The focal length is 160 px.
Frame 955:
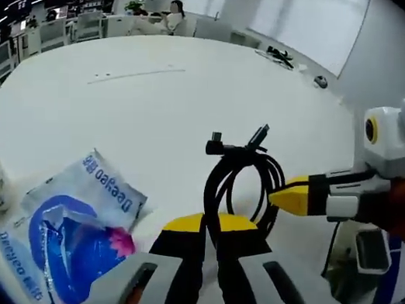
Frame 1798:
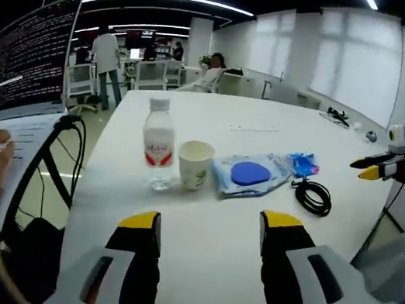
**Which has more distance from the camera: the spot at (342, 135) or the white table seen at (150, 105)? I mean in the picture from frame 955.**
the spot at (342, 135)

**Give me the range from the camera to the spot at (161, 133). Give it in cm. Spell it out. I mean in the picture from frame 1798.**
twenty-six centimetres

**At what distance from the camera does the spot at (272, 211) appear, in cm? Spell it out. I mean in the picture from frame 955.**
sixteen centimetres

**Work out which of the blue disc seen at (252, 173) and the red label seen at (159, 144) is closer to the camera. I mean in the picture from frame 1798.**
the red label

